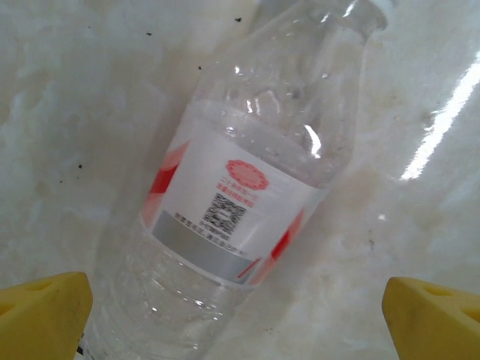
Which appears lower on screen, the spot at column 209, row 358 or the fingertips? the spot at column 209, row 358
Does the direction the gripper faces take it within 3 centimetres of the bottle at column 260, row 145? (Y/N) N
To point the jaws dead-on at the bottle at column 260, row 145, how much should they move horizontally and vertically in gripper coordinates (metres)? right by 0.007; up by 0.042
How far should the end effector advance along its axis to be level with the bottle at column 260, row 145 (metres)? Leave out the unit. 0.018
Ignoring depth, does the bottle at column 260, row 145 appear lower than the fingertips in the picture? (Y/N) N
